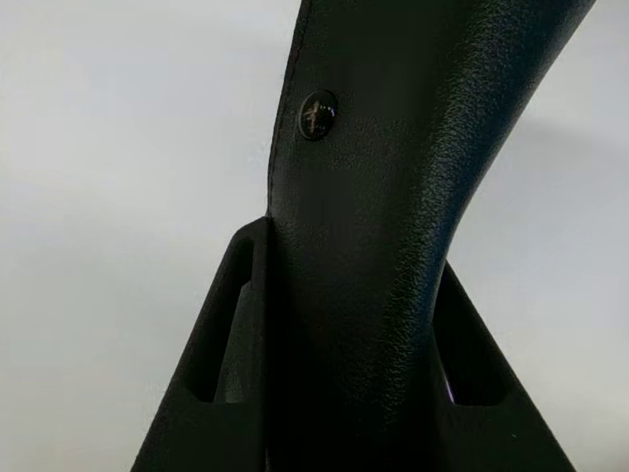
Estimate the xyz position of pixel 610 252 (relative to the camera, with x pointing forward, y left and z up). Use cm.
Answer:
(25.0, -13.3, -0.8)

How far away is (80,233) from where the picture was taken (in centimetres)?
29.0

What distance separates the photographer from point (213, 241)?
10.95 inches

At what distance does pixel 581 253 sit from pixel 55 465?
0.905 feet

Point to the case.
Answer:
(383, 207)

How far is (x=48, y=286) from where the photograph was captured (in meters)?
0.285

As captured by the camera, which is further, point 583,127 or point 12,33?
point 12,33

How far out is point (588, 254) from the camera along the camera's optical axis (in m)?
0.251

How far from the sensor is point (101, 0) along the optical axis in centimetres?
33.0

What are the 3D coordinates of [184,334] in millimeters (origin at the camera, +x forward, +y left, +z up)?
(267, 67, -51)

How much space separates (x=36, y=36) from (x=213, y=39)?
4.71 inches

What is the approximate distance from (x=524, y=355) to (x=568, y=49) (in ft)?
0.501

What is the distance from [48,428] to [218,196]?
0.150 m

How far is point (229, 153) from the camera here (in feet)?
0.950

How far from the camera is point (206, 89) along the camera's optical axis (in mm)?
302

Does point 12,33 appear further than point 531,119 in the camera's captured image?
Yes

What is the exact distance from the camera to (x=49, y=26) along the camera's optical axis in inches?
13.02
